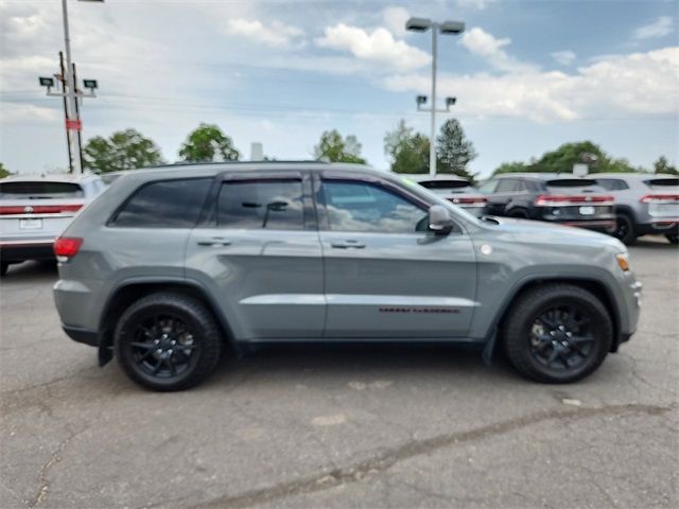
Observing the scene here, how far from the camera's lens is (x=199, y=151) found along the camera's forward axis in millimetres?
52219

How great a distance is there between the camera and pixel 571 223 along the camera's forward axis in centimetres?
980

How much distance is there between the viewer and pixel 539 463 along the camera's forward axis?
2.62 meters

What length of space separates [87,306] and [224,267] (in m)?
1.07

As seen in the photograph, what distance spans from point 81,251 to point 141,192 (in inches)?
24.3

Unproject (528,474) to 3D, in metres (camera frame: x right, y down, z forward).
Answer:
(1.03, 1.20, 2.53)

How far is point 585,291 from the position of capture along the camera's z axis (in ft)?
11.6

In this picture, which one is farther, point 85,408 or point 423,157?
point 423,157

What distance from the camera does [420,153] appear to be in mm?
54531

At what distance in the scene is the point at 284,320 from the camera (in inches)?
137

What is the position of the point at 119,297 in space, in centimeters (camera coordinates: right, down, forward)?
(-165, 32, 349)

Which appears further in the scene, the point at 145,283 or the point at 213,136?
the point at 213,136

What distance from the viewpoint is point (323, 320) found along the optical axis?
348cm

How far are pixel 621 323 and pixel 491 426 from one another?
1406 mm

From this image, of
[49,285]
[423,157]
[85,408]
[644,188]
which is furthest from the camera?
[423,157]

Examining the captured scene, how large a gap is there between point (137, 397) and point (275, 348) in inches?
42.3

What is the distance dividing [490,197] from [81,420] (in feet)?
33.3

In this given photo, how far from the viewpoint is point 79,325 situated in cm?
349

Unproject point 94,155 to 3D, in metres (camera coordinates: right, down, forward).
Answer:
(-26.32, -10.67, 50.00)

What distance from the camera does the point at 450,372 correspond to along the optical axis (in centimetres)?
382

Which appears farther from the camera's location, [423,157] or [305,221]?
[423,157]

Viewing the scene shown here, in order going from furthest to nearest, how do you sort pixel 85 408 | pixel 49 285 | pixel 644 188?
pixel 644 188, pixel 49 285, pixel 85 408

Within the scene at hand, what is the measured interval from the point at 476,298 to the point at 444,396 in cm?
76
